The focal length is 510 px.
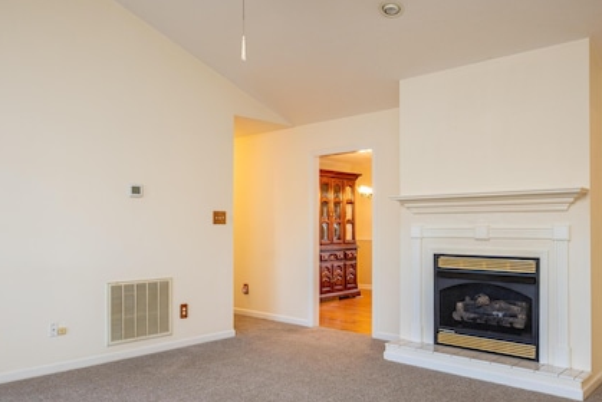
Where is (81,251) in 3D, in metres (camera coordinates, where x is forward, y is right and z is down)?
(4.17, -1.86, 0.43)

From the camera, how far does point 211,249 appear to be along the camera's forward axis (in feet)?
17.2

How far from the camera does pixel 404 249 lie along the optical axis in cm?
489

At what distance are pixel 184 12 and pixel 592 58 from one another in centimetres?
325

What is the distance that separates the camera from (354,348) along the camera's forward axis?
16.3 ft

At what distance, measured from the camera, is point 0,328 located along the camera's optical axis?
145 inches

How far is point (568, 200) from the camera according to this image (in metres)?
3.91

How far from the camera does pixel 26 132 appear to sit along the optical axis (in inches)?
153

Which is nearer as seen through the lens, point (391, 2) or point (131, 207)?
point (391, 2)

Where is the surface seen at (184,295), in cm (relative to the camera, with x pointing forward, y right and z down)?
(496, -116, 94)

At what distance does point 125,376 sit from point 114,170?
1771 mm

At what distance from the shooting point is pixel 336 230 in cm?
774

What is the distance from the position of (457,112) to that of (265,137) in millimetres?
2700

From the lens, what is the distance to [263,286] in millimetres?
6452

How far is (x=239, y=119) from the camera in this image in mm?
5749

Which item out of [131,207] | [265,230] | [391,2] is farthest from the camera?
[265,230]

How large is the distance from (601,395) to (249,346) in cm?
289

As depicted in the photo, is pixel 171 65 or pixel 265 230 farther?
pixel 265 230

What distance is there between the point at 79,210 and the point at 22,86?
1073mm

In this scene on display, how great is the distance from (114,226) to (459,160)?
3.07m

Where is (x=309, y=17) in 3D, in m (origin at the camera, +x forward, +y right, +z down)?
(4.18, 0.06, -1.48)

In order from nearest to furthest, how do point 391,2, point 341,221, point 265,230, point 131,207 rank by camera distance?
point 391,2
point 131,207
point 265,230
point 341,221

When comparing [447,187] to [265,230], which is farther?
[265,230]
